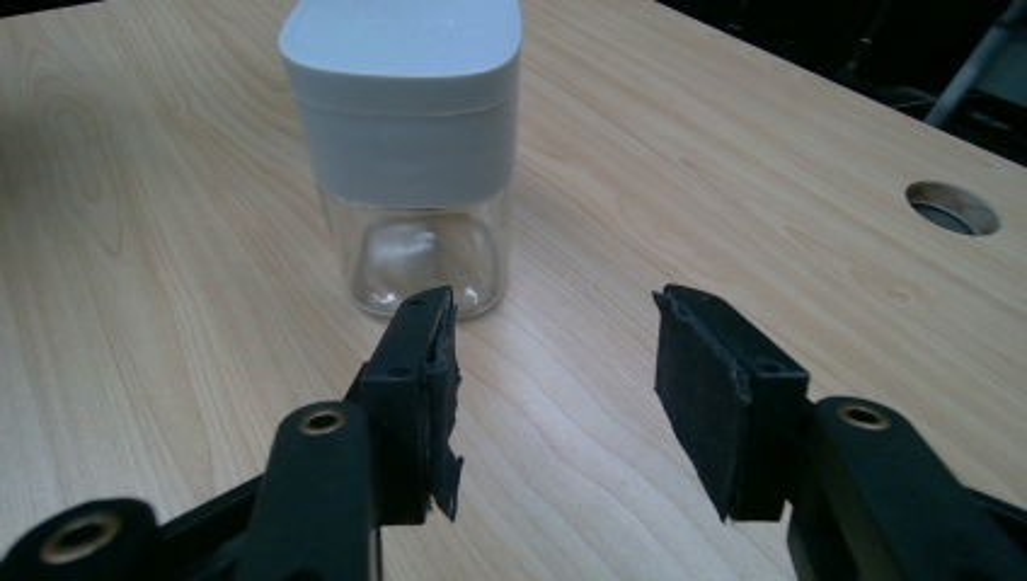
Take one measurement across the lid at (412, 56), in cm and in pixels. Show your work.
Actual span: about 6.6 cm
Endpoints: (284, 56), (517, 56)
Span in the image = 517 - 284 = 233 px
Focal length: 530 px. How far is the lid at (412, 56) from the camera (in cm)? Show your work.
Distance = focal length * actual span / span in the image = 530 * 6.6 / 233 = 15.0 cm
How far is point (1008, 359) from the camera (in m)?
0.236
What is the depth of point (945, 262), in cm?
27.7
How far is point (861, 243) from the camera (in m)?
0.284
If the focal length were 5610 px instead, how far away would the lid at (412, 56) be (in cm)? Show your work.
Distance = focal length * actual span / span in the image = 5610 * 6.6 / 233 = 158.9 cm
